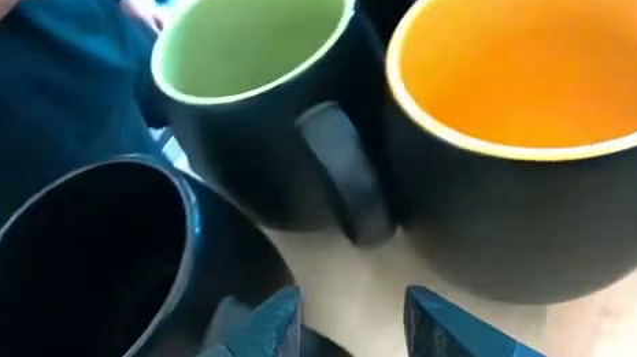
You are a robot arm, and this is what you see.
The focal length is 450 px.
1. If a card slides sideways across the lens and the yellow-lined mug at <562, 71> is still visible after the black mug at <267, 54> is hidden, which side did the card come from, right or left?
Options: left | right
left
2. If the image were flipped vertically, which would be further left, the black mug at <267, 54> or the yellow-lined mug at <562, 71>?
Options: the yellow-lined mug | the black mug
the black mug
